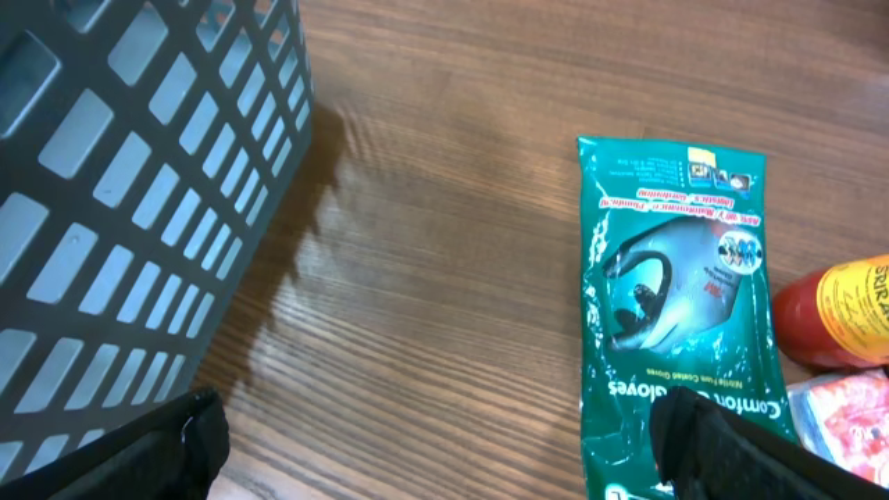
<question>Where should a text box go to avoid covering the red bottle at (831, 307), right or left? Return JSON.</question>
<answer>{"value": "left"}</answer>
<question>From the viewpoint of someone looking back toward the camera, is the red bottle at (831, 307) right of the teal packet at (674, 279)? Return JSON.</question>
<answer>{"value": "no"}</answer>
